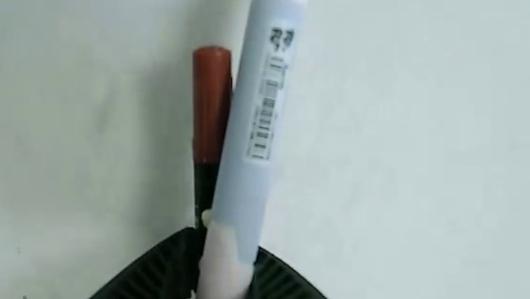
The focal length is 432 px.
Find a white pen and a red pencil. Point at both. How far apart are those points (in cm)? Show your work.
White pen: at (253, 110), depth ~ 10.3 cm
Red pencil: at (212, 92), depth ~ 11.0 cm
Offset across the image ~ 1.2 cm
Depth offset = 11.0 - 10.3 = 0.7 cm
Straight-line distance = sqrt(offset across the image**2 + depth offset**2) = sqrt(1.2**2 + 0.7**2) = 1.4 cm
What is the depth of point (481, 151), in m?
0.150
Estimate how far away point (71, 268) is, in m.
0.140
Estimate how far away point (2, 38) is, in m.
0.123
